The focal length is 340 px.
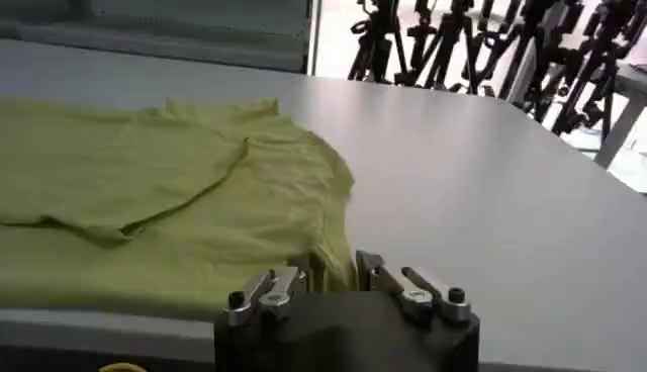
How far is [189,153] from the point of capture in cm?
35.0

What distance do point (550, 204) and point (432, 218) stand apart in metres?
0.14

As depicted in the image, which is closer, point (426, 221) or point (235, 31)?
point (426, 221)

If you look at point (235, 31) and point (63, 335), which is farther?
point (235, 31)

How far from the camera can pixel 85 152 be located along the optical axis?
32.9 centimetres

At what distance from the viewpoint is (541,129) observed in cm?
54.9

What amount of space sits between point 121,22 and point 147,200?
134.7 cm

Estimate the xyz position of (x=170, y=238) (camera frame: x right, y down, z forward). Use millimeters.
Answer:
(-113, 33, 240)

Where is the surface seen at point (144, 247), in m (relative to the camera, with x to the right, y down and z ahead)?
(-0.127, 0.038, 0.230)

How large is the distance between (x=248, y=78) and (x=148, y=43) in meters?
0.69

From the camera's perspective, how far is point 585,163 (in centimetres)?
44.8

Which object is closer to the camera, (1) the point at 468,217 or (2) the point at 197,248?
(2) the point at 197,248

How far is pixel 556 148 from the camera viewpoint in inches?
19.17

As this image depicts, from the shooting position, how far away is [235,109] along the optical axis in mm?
455

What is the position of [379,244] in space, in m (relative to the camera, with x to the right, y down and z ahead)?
(0.041, 0.040, 0.263)

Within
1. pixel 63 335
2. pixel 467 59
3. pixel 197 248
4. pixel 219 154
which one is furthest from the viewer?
pixel 467 59

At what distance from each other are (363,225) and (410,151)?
6.98 inches

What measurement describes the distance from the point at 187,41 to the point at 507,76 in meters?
1.16

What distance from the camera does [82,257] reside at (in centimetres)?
21.6

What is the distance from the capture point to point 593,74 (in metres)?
1.18

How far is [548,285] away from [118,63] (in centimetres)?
72.4

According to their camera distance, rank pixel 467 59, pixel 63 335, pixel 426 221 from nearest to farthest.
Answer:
pixel 63 335
pixel 426 221
pixel 467 59

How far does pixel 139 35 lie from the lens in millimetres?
1132
